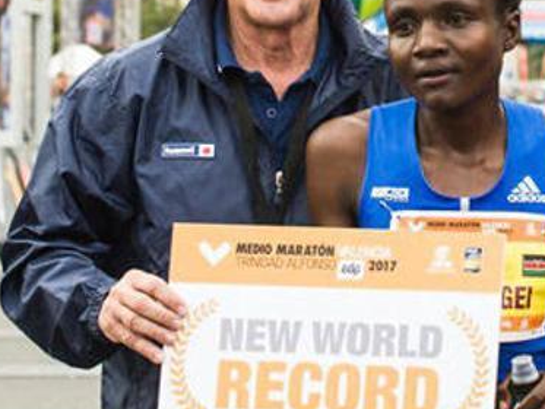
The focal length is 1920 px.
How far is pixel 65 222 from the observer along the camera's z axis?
334cm

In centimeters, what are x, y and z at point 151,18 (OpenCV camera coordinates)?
(-372, -572, 5908)

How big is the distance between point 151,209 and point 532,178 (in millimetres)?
680

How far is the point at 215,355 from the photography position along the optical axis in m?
3.04

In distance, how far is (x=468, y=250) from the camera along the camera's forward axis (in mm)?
2955

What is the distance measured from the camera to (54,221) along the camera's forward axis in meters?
3.34

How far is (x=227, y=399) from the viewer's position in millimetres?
3020

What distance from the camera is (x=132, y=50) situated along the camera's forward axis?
347cm

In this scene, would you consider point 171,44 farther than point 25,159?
No

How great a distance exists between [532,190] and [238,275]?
1.64ft

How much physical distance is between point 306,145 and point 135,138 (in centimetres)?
31

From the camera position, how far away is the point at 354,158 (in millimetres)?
3205

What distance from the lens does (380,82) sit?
3.46 metres

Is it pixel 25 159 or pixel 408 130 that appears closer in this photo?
pixel 408 130

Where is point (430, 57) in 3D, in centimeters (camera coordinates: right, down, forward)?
(26, -24, 311)

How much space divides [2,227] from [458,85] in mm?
15383

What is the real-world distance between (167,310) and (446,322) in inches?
17.3

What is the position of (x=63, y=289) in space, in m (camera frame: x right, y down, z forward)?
(-0.35, 0.14, 3.23)

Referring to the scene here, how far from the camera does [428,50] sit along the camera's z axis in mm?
3097

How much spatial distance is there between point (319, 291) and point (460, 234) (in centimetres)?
24

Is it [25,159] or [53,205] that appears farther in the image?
[25,159]
